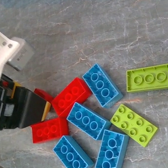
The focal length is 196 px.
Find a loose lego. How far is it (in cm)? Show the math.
Pixel: (90, 121)
Edges: (81, 130), (93, 112)
Size in the image = √((93 − 81)² + (130 − 112)²) = 22 px
Real size ≈ 3.4 cm
Depth = focal length × real size / size in the image = 196 × 3.4 / 22 = 30.3 cm
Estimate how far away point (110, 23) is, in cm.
32.4
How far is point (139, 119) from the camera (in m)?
0.264
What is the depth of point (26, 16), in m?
0.432
